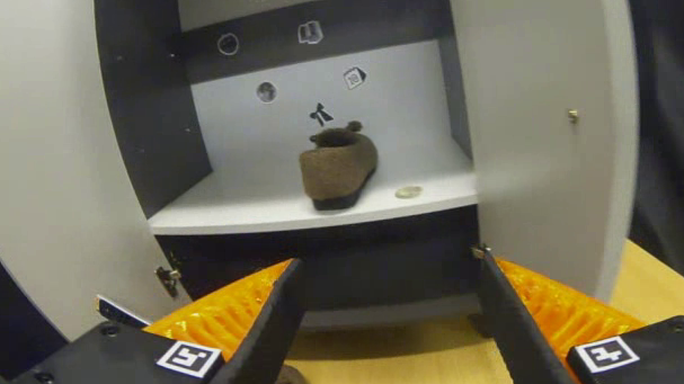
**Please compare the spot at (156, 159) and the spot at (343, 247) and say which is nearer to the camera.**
The spot at (156, 159).

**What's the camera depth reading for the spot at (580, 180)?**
16.8 centimetres.

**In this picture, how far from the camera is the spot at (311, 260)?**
66.0 centimetres.

